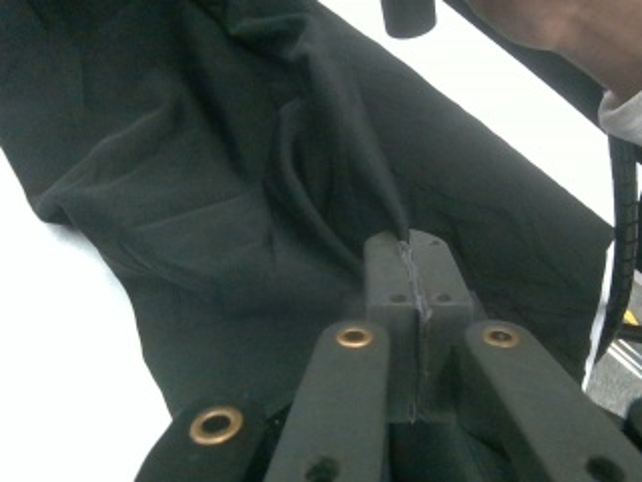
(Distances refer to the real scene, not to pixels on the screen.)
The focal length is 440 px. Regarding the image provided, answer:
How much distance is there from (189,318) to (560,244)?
0.224m

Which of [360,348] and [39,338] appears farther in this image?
[39,338]

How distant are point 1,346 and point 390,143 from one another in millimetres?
215

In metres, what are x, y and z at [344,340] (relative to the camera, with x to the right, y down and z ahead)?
(0.004, 0.017, 0.074)

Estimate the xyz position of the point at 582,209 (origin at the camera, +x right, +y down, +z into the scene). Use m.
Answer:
(0.178, -0.021, 0.281)

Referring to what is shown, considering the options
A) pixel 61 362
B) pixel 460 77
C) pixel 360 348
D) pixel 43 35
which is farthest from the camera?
pixel 460 77

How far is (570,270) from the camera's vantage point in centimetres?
25.6

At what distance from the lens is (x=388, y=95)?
0.291 m

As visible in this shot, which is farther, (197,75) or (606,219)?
(606,219)

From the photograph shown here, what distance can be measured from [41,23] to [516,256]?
282mm

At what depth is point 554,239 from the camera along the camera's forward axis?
0.868 feet

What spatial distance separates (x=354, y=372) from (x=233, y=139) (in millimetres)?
175

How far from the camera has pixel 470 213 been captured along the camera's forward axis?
25.9 centimetres

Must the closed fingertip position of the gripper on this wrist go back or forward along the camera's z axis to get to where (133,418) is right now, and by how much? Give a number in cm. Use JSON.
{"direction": "forward", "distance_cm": 4.3}

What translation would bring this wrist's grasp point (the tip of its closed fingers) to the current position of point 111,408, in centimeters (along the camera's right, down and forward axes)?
(-9.2, 5.0, 4.4)

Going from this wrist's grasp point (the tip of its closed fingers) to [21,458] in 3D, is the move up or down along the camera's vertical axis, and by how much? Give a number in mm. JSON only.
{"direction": "down", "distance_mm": 59}

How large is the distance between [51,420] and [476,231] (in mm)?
219

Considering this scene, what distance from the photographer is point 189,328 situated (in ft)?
0.579

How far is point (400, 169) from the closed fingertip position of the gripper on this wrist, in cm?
16.4

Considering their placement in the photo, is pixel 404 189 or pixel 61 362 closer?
pixel 61 362

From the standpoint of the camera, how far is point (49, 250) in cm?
17.9

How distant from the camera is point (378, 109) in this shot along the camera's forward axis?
0.932ft

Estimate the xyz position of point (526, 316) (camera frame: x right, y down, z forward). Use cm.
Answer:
(11.4, 4.2, 23.2)

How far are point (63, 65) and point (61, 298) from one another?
0.122 metres

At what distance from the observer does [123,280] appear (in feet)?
0.594

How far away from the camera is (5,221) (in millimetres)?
179

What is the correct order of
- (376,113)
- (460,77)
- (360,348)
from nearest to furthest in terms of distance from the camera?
(360,348), (376,113), (460,77)
